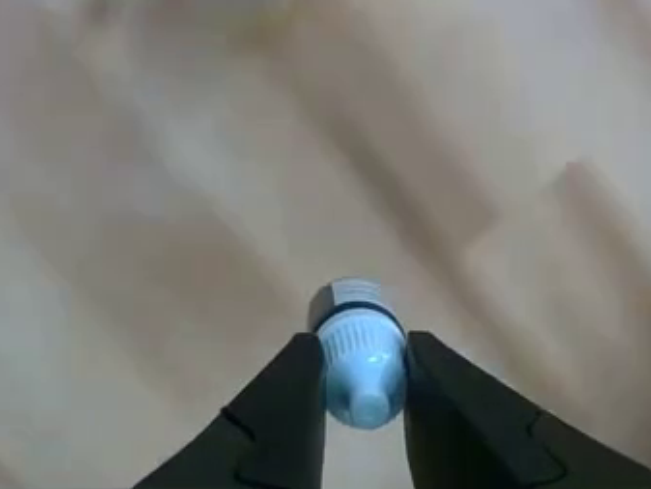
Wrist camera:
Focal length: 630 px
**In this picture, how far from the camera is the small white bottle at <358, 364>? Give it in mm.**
97mm

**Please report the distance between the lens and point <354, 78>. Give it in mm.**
171mm

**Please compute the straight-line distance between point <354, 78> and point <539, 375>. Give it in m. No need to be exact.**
0.10m

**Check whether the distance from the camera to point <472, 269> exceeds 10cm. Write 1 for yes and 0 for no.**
1

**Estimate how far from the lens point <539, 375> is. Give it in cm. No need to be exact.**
19cm

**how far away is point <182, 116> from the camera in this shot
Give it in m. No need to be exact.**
0.17m

